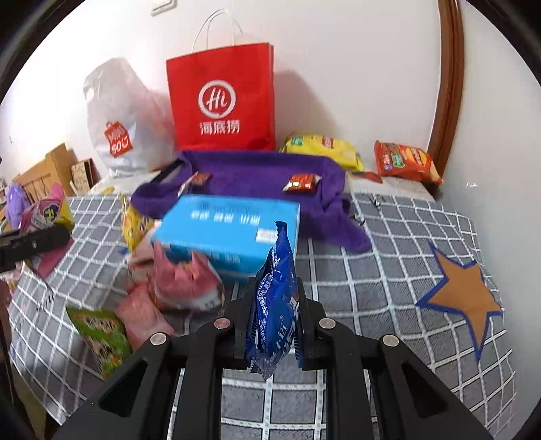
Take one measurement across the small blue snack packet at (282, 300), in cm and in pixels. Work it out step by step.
Actual size ~ 1.8 cm
Edges: (255, 296), (299, 303)
Size in pixels = sqrt((299 - 255)**2 + (303 - 296)**2) = 45 px
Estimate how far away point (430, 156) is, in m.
0.47
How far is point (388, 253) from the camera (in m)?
0.25
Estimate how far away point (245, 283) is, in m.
0.22
